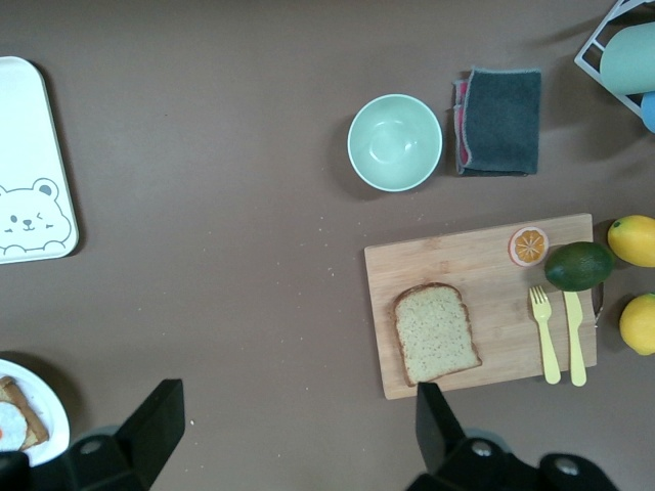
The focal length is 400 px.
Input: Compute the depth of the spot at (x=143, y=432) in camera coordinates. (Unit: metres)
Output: 0.117
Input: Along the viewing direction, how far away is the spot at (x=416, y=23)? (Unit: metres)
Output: 0.523
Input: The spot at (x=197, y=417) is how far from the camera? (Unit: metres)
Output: 0.611
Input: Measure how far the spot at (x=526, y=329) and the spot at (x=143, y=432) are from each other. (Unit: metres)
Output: 0.591
